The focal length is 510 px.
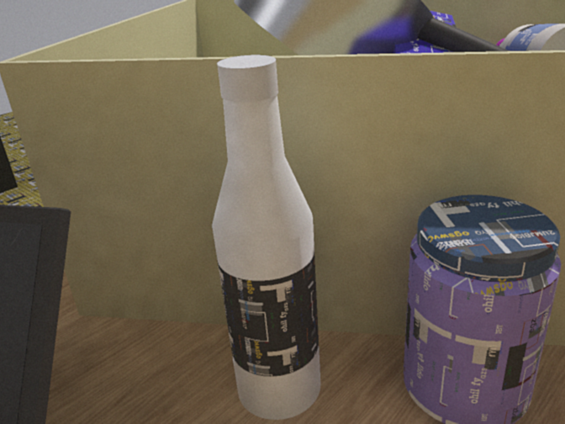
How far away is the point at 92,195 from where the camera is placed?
398 mm

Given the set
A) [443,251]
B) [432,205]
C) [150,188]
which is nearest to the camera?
[443,251]

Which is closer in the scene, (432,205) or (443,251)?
(443,251)

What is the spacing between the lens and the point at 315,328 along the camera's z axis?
1.099ft

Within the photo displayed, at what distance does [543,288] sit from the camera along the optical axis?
0.893ft

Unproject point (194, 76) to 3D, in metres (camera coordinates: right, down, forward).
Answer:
(-0.057, -0.089, 0.337)

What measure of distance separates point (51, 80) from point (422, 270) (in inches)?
10.89

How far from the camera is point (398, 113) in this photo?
0.323m

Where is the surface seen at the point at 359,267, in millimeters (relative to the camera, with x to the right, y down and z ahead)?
(58, 42, 385)

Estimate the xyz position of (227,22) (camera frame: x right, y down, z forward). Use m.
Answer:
(-0.075, -0.260, 0.706)

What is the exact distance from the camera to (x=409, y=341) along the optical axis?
1.089 ft

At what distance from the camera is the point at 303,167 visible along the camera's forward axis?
35.4 centimetres

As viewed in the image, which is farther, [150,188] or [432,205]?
[150,188]

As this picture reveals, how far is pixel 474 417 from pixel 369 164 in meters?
0.173

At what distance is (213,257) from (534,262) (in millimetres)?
234

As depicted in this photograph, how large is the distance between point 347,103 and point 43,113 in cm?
21.6

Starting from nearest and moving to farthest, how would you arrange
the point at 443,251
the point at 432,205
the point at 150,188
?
the point at 443,251 < the point at 432,205 < the point at 150,188

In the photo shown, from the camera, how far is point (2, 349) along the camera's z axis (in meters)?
0.255

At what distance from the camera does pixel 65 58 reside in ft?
1.397

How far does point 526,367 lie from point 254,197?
0.190 metres

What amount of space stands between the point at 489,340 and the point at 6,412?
9.88 inches

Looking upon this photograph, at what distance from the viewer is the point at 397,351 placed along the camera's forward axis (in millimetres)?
394
